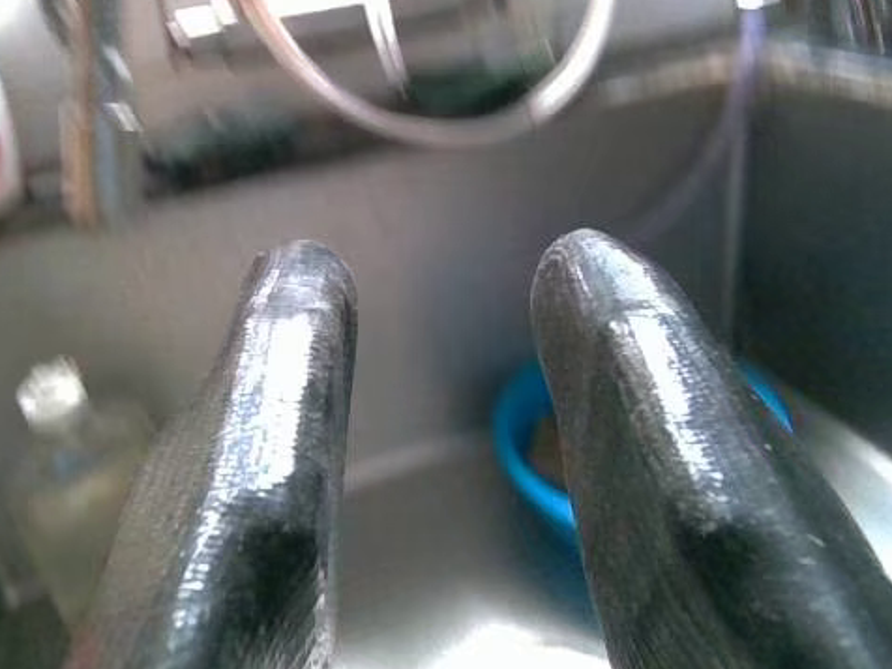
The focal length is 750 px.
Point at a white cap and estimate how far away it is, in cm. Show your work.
Pixel: (53, 394)
Edge pixels: (19, 405), (81, 384)
Span in pixels = √((81 − 19)² + (405 − 384)²) = 65 px
True span ≈ 2.8 cm
Distance from the camera = focal length × true span ÷ span in pixels = 750 × 2.8 ÷ 65 = 32.3 cm
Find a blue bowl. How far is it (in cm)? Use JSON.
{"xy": [523, 403], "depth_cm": 45.5}
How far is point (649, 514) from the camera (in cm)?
6.1
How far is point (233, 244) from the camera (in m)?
0.397
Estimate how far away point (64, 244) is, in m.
0.370
